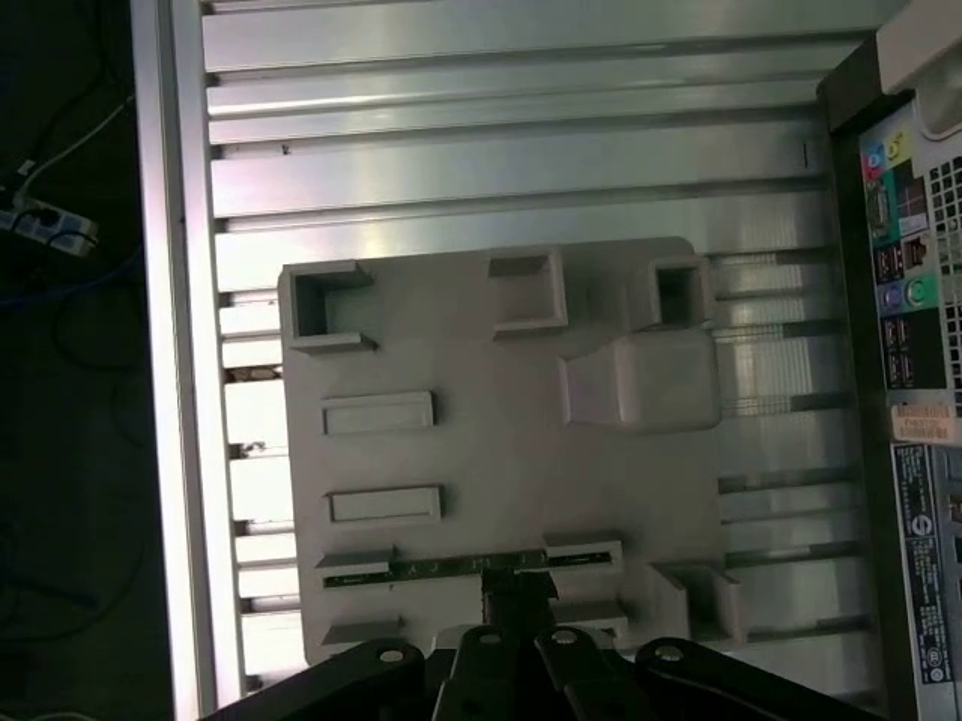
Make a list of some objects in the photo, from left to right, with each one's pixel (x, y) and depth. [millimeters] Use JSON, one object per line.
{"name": "white power strip", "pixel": [69, 235], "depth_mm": 1113}
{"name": "gray plastic tray", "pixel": [454, 416], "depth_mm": 303}

